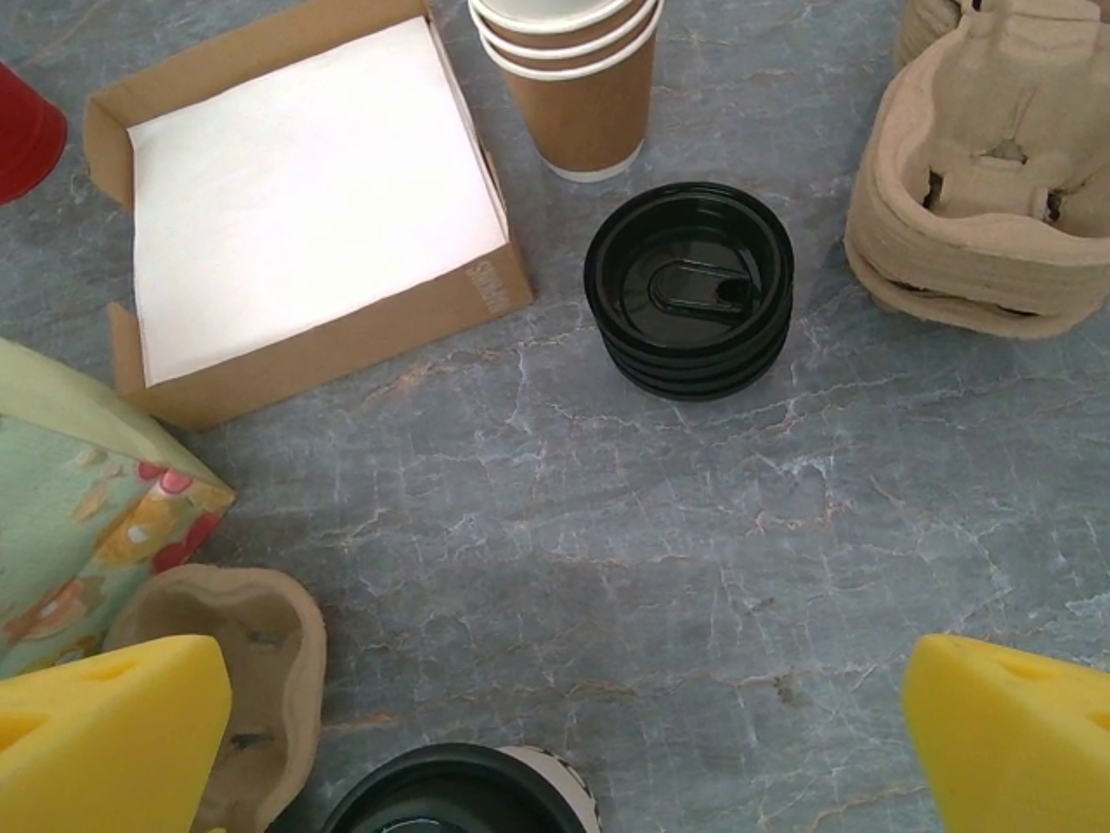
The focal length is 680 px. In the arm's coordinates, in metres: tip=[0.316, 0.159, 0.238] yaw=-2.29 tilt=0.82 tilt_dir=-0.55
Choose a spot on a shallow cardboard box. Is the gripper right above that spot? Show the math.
Shallow cardboard box: pixel (483, 290)
Spot straight below the gripper: (655, 663)
Error right in the image ≈ -0.075 m
Error up in the image ≈ 0.175 m
Image right, in the arm's axes = (cos(yaw), sin(yaw)) = (cos(-2.29), sin(-2.29)) = (-0.659, -0.752)
Image up, in the arm's axes = (-sin(yaw), cos(yaw)) = (0.752, -0.659)
Move = error right · image right + error up · image up = -0.075 · (-0.659, -0.752) + 0.175 · (0.752, -0.659) = (0.181, -0.059) m
Goal = tip + move = (0.316, 0.159) + (0.181, -0.059) = (0.497, 0.100) m
Distance to move = √(0.181² + (-0.059)²) = 0.190 m
Lined up (within 0.02 m)? 0.190 ≥ 0.02, so no
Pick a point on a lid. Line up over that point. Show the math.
Lid: pixel (691, 261)
Spot straight below the gripper: (655, 663)
Error right in the image ≈ 0.028 m
Error up in the image ≈ 0.175 m
Image right, in the arm's axes = (cos(yaw), sin(yaw)) = (cos(-2.29), sin(-2.29)) = (-0.659, -0.752)
Image up, in the arm's axes = (-sin(yaw), cos(yaw)) = (0.752, -0.659)
Move = error right · image right + error up · image up = 0.028 · (-0.659, -0.752) + 0.175 · (0.752, -0.659) = (0.113, -0.136) m
Goal = tip + move = (0.316, 0.159) + (0.113, -0.136) = (0.429, 0.023) m
Distance to move = √(0.113² + (-0.136)²) = 0.177 m
Lined up before moving (within 0.02 m)? 0.177 ≥ 0.02, so no
